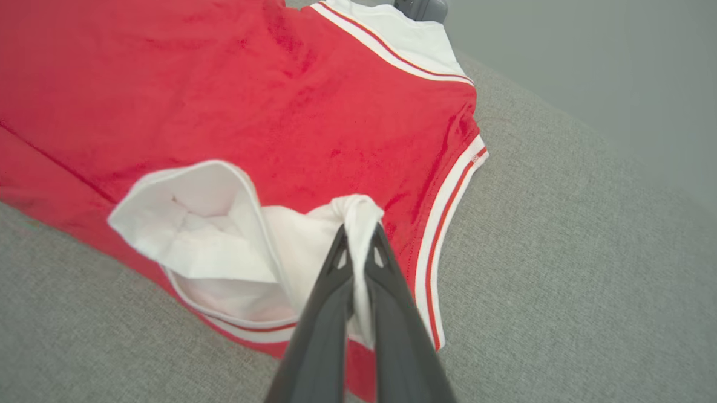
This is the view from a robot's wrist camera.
How far from the camera would you say the spot at column 77, row 280 is? Answer: Roughly 15.5 cm.
Let me know how far beyond the spot at column 464, row 295 the spot at column 607, row 116 sits along the viewing direction. Answer: Roughly 26.8 cm.
please estimate depth for the spot at column 489, row 135 Answer: Roughly 24.1 cm.
Depth estimate for the spot at column 676, row 280, please. Answer: Roughly 22.4 cm.
